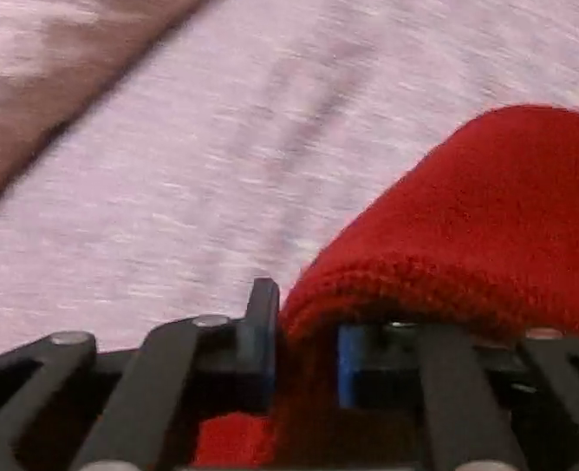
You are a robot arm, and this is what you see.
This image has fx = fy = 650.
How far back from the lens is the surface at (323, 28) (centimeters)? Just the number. 43.4
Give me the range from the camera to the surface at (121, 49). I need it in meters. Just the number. 0.674
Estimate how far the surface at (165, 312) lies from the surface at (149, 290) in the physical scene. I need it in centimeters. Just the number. 3.2
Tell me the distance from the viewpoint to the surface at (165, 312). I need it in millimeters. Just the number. 346
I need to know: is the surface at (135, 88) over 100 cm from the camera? no
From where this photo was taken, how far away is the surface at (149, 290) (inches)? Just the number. 14.7
